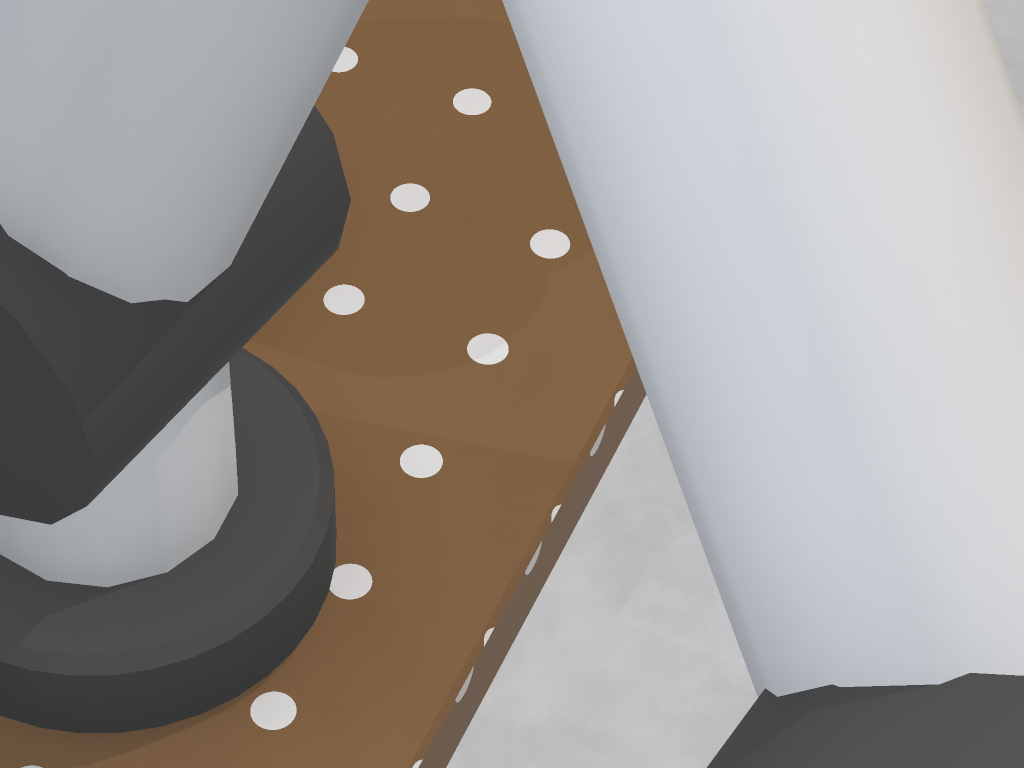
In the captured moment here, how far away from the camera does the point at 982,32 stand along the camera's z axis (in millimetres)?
462

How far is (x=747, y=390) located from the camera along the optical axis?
456 millimetres

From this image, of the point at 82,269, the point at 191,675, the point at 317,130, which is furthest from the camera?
the point at 191,675

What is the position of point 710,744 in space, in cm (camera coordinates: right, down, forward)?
(11.1, 20.2, 162.2)

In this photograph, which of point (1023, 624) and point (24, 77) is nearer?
point (1023, 624)

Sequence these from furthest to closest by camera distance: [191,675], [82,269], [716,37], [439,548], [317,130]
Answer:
[439,548], [191,675], [317,130], [82,269], [716,37]

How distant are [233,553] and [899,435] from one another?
0.36 metres

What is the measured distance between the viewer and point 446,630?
812 millimetres

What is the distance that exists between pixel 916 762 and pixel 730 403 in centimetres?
6.3

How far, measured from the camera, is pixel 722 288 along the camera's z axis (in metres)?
0.45

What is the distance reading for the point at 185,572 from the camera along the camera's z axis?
0.78 metres

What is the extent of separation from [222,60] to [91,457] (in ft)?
0.42

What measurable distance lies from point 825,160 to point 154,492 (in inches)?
13.56

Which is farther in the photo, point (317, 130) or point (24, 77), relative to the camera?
point (317, 130)

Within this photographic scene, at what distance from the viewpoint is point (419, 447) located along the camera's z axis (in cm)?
85.5

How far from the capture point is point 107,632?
0.77m

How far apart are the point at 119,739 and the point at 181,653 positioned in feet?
0.12

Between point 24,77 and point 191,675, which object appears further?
point 191,675

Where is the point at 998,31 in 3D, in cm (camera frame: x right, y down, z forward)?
(33.9, -24.5, 201.4)

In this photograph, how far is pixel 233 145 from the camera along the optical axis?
62.7 centimetres

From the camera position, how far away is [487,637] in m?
0.81

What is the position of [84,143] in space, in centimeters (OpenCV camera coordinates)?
(-9.3, -5.2, 62.8)

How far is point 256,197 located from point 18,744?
19.7 cm
